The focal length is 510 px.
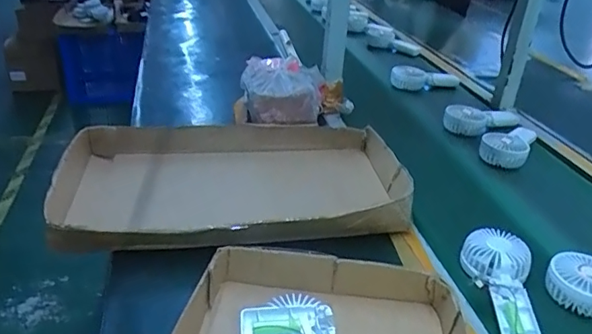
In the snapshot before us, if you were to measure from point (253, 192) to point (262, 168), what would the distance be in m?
0.077

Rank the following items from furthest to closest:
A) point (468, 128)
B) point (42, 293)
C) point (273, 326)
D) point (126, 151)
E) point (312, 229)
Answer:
point (42, 293) > point (468, 128) > point (126, 151) > point (312, 229) > point (273, 326)

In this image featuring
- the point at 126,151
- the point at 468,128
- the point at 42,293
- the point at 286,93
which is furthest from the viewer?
the point at 42,293

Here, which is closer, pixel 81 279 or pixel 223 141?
pixel 223 141

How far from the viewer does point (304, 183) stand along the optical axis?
1113mm

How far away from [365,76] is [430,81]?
18.9cm

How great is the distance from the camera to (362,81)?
1312 mm

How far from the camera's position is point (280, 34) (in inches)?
67.23

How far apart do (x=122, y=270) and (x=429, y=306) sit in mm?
396

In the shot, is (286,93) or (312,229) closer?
(312,229)

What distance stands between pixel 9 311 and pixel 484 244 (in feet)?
4.338

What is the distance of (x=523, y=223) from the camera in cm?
82.1

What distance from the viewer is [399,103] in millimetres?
1387

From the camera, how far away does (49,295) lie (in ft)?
4.922

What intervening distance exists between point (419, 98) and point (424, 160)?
6.69 inches

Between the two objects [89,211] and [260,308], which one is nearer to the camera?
[260,308]

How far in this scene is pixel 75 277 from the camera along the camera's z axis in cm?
156.6

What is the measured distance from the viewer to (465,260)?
688 millimetres

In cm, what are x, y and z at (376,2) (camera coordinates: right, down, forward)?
(42.1, -86.1, 269.1)

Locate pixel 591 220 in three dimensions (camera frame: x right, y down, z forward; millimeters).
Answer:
(484, 88, 841)

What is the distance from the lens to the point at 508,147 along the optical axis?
992 millimetres

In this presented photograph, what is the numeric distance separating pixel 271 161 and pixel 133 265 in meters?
0.407

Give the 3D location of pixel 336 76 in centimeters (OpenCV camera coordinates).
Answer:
(9.0, -19.9, 113.0)
